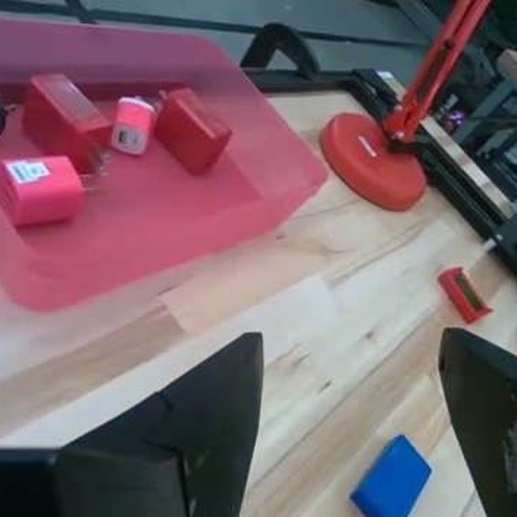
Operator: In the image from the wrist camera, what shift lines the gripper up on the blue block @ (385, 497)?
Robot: Right by 1 inch, then down by 8 inches
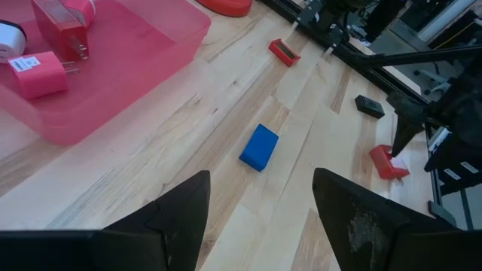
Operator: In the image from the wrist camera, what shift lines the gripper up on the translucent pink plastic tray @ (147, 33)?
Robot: Left by 6 inches, then up by 3 inches
